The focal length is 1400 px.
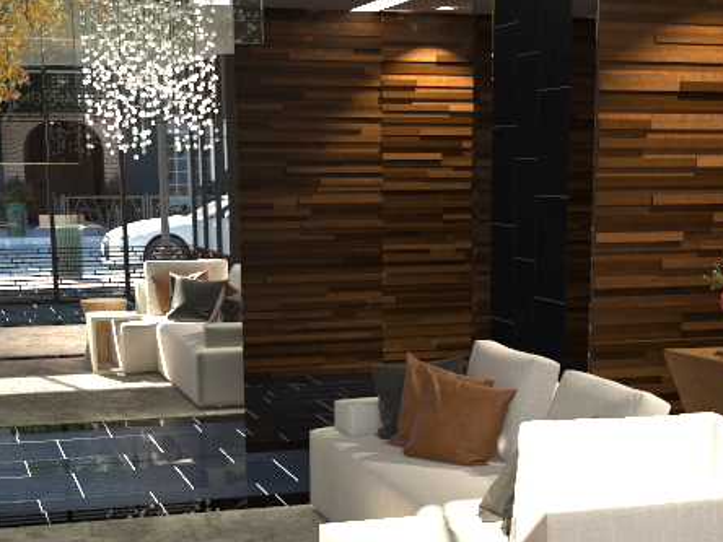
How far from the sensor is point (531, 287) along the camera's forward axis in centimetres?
796

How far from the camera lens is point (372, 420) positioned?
6.44 metres

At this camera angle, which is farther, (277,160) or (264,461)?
(277,160)

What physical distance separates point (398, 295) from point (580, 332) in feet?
13.8

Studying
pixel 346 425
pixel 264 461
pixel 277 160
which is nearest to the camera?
pixel 346 425

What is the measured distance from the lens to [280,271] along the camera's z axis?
440 inches

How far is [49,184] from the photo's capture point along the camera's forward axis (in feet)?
25.5

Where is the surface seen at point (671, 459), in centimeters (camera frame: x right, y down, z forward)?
(97, 59, 435)

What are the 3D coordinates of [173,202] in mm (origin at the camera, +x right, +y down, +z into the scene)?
(-1039, -360, 7964)

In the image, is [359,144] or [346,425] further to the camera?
[359,144]

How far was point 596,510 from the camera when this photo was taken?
4.04 metres

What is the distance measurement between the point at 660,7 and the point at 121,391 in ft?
11.6

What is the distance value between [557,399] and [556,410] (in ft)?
0.19

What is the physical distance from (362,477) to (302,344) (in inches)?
214

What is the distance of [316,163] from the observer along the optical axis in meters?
11.2

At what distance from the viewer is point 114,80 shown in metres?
7.84

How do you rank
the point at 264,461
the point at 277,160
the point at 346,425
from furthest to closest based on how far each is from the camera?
1. the point at 277,160
2. the point at 264,461
3. the point at 346,425

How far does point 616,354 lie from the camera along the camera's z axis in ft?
23.9

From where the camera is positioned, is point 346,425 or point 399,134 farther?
point 399,134

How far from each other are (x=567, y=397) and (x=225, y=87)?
3.38 meters

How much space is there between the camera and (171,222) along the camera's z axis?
26.1 ft

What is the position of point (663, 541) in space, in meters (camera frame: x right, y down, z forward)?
(0.90, 0.80, 4.10)

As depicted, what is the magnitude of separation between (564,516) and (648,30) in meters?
3.81
